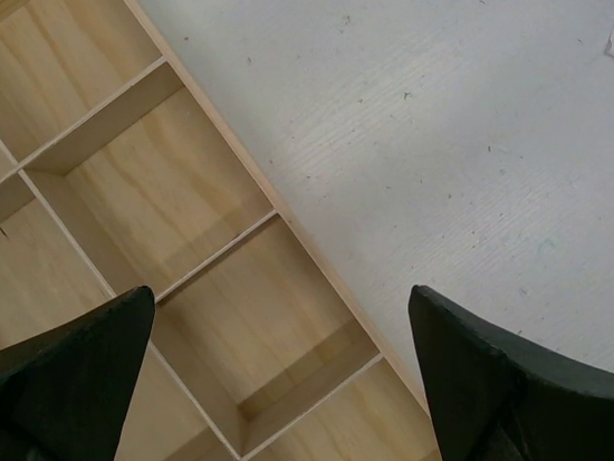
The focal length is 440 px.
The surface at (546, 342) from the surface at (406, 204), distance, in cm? Around 14.1 centimetres, point to point.
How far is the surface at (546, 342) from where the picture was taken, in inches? Close to 12.2 inches.
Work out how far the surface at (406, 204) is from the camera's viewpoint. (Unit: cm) 30.4 centimetres, roughly.
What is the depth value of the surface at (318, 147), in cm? Somewhere near 30.0 centimetres.
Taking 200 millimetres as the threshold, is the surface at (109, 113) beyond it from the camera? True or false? True
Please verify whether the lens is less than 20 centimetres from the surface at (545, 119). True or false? False
